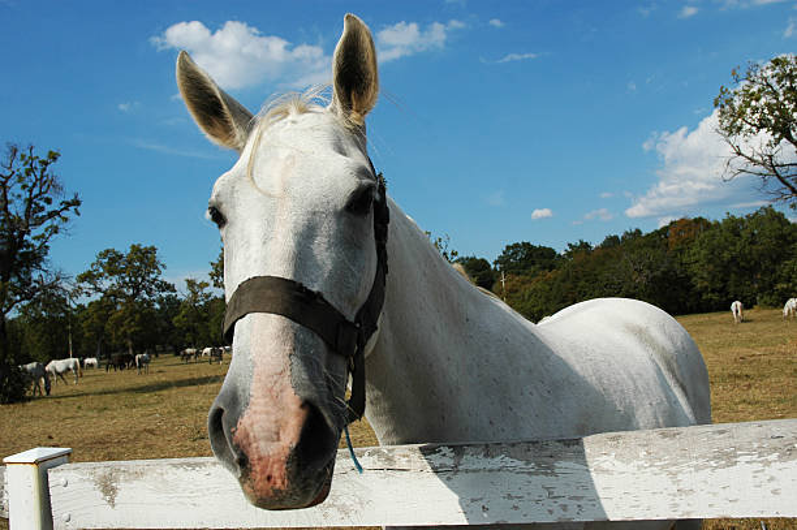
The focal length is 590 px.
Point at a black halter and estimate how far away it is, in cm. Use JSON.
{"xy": [321, 309], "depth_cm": 78.7}
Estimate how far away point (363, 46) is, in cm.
100.9
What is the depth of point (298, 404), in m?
0.708
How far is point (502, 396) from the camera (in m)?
1.102
